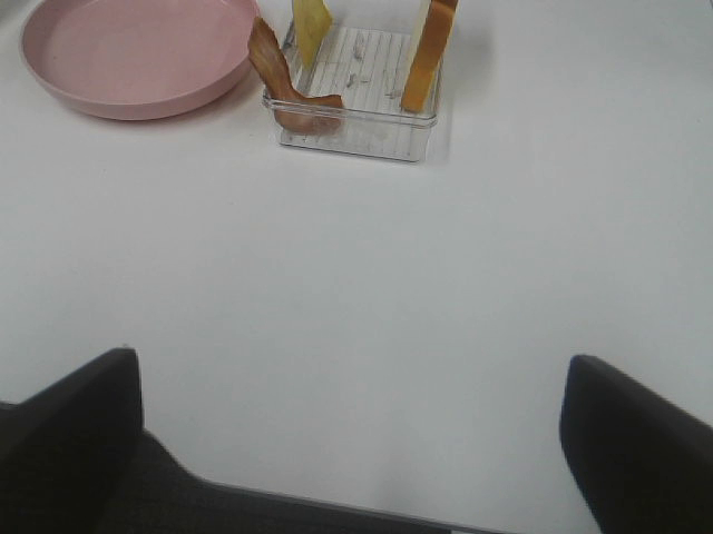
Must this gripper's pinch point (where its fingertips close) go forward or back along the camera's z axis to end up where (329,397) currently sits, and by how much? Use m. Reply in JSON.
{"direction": "forward", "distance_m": 0.215}

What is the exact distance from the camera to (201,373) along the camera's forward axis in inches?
13.50

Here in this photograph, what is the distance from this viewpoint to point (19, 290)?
373 mm

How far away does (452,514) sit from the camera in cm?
30.1

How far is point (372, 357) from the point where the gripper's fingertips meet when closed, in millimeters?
233

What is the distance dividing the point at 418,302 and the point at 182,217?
0.183m

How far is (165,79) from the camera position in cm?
49.0

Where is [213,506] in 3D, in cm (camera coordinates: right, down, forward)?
(-7.7, 13.9, 30.1)

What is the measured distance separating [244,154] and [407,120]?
0.135m

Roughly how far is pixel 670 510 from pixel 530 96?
1.502 feet

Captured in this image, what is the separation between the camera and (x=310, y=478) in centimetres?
31.0

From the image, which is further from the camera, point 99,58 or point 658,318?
point 99,58

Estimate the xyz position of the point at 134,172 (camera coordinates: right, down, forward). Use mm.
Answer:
(-172, -57, 434)

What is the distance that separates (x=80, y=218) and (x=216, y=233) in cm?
10.0

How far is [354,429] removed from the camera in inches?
12.80

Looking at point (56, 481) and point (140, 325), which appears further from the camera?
point (140, 325)

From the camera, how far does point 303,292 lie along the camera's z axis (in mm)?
377

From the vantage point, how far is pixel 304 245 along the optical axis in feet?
1.307

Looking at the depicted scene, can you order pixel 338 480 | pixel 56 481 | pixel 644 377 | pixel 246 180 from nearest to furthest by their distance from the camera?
pixel 56 481
pixel 338 480
pixel 644 377
pixel 246 180

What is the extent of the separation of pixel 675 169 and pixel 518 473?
11.19 inches

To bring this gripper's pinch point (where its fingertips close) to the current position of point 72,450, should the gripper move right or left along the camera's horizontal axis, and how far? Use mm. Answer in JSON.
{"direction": "left", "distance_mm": 47}

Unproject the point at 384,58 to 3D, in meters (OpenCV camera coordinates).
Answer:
(0.026, -0.177, 0.522)

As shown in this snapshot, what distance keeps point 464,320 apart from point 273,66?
232 mm

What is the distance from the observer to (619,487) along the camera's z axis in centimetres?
10.0

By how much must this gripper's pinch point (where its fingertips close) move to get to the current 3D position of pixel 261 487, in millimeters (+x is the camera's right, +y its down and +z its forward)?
(-53, 101, 187)

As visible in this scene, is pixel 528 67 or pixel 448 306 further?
pixel 528 67

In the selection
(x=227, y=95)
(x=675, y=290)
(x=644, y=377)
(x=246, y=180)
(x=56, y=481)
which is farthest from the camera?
(x=227, y=95)
